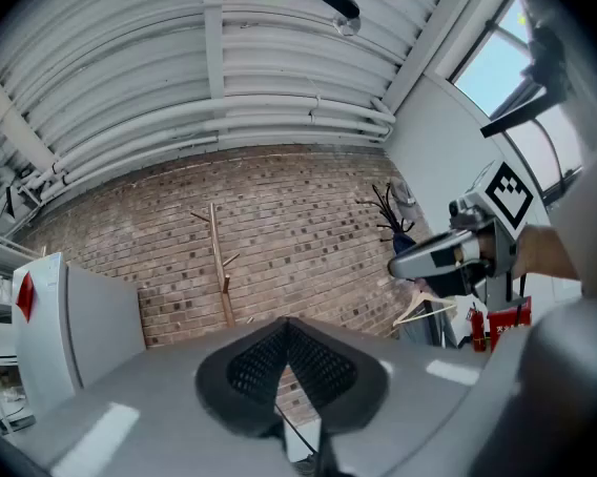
Please tell me the depth of the point at (293, 177) as seen from the camera. Round it.
=> around 50 inches
Is the point at (179, 170) nearer to the point the photo was taken from than the point at (370, 161)?
=> yes
What is the true 3D distance from the point at (251, 241) to the point at (293, 177)? Round it.
=> around 26 inches
depth check: the point at (322, 312) vs the point at (313, 157), which is farther
=> the point at (313, 157)
What is the depth value of the point at (251, 241)? Round it.
=> around 39 inches
What distance is the point at (247, 208) from the camera at? Round it.
=> around 42 inches
